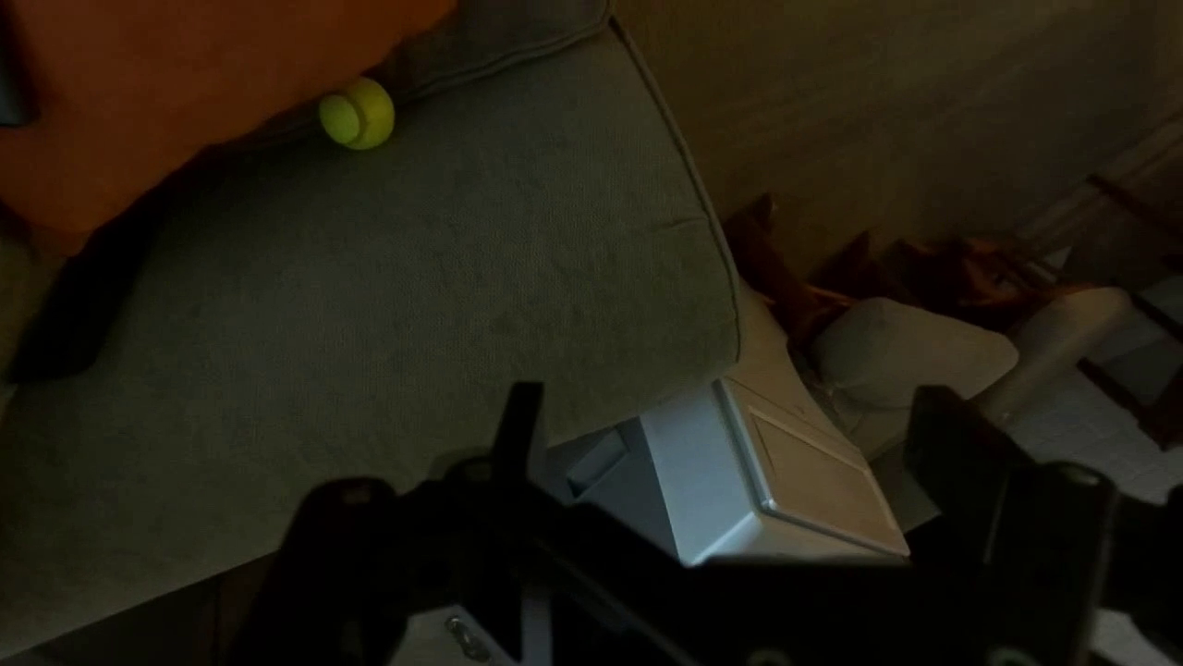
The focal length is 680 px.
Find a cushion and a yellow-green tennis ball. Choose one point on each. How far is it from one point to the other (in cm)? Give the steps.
Cushion: at (893, 348), depth ≈ 109.9 cm
Yellow-green tennis ball: at (359, 107), depth ≈ 55.2 cm
Gap across the image ≈ 70.5 cm
Depth gap = 109.9 - 55.2 = 54.7 cm
Distance = sqrt(gap across the image^2 + depth gap^2) = sqrt(70.5^2 + 54.7^2) = 89.2 cm
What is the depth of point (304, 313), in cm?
55.0
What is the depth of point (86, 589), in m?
0.576
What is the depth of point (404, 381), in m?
0.557
